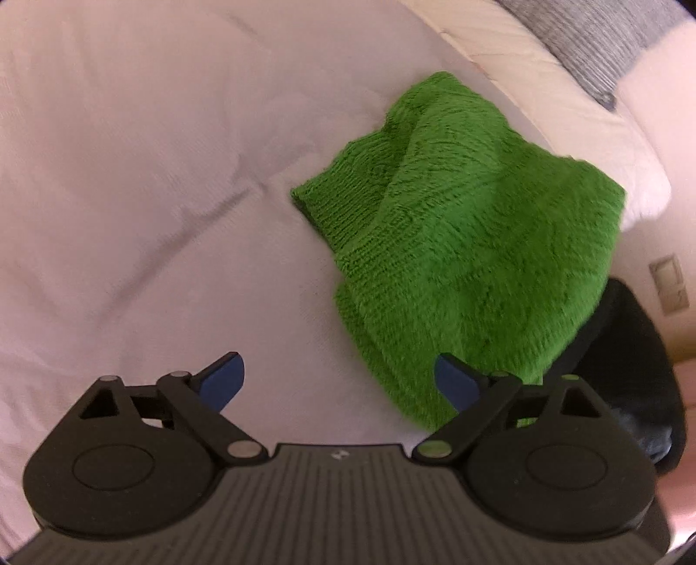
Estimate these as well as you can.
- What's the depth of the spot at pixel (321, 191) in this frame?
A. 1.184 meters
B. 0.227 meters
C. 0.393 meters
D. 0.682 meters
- B. 0.227 meters
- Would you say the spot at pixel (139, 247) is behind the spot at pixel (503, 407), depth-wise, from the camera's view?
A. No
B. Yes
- B. Yes
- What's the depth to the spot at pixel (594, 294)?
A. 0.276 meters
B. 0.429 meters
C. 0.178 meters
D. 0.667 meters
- C. 0.178 meters
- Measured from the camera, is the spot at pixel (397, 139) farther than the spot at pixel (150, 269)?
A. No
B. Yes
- B. Yes
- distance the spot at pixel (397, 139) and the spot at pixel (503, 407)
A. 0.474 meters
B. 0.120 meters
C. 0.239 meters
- C. 0.239 meters
